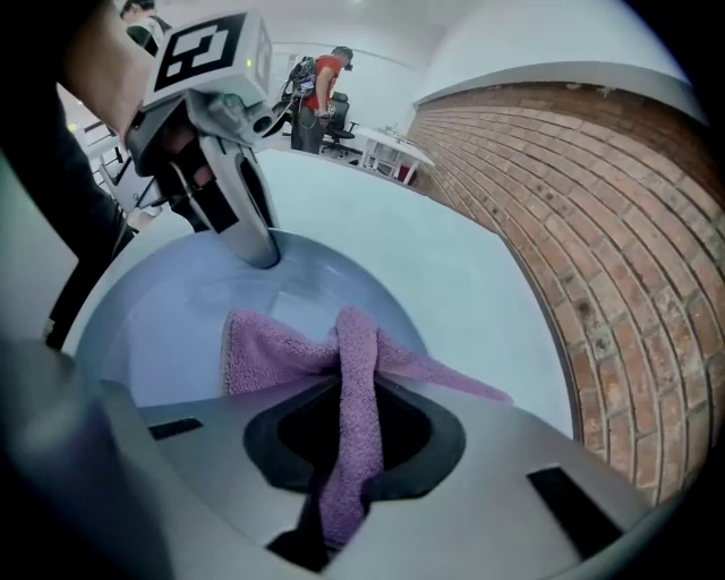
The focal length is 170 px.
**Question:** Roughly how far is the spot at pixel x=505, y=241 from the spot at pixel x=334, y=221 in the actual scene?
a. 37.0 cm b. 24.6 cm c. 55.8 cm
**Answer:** c. 55.8 cm

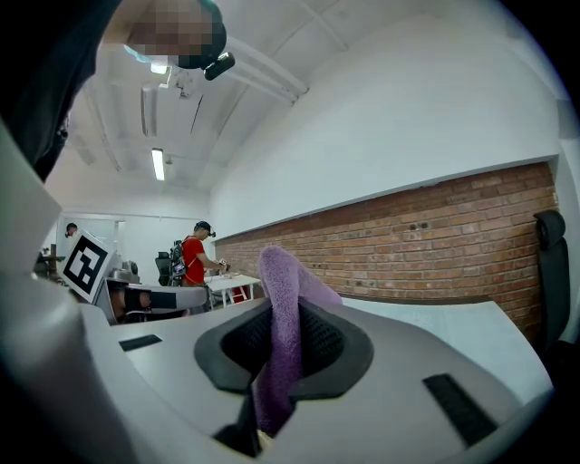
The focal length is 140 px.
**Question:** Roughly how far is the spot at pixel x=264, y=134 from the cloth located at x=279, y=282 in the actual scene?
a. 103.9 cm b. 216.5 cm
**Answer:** b. 216.5 cm

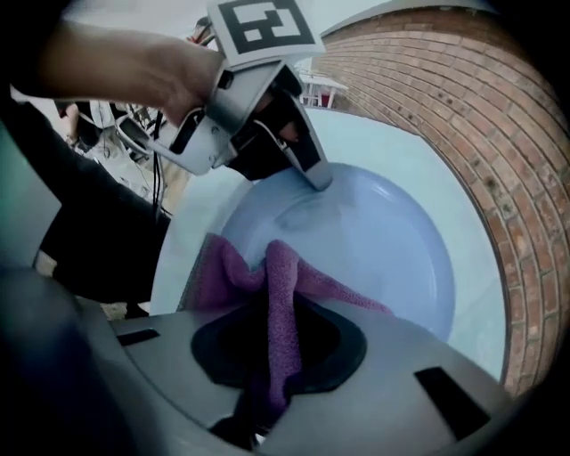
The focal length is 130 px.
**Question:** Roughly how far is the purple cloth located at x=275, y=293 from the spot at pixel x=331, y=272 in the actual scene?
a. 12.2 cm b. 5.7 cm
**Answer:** b. 5.7 cm

